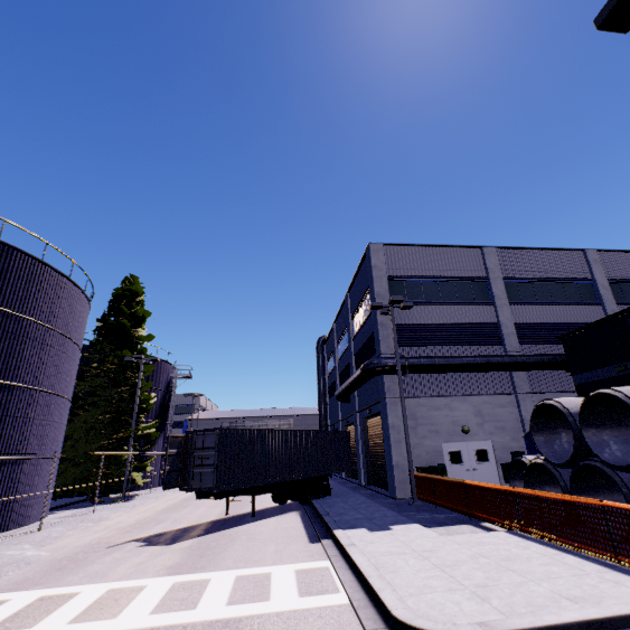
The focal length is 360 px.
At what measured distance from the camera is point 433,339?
71.1 ft

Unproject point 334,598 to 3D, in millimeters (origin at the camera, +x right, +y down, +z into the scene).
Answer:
(394, 5514, 7022)

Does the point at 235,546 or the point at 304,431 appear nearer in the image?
the point at 235,546

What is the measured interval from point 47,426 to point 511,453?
2458 centimetres

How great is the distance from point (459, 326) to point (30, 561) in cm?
2179

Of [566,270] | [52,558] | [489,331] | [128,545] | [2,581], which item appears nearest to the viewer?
[2,581]

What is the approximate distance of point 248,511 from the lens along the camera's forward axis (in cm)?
1812

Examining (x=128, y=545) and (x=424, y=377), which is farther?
(x=424, y=377)

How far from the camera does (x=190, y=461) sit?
14.8m

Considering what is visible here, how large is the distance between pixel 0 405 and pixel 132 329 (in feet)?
53.6

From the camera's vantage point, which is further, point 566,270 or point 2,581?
point 566,270

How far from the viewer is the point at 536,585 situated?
20.4 ft

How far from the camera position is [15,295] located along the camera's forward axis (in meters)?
17.2

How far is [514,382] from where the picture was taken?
21.0 m

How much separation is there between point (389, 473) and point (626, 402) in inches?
508

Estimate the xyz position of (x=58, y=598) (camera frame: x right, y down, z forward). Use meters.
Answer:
(-5.53, 6.15, 8.09)

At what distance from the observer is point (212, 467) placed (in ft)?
48.3

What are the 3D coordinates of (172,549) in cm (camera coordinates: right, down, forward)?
(-444, 742, 1158)

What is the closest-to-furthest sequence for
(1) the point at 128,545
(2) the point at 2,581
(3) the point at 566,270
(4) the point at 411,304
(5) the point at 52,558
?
(2) the point at 2,581 → (5) the point at 52,558 → (1) the point at 128,545 → (4) the point at 411,304 → (3) the point at 566,270

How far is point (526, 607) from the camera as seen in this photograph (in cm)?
547

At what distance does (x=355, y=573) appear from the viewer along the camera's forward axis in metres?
8.09

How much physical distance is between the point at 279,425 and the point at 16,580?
56015 millimetres

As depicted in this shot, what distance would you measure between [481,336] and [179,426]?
6916 centimetres
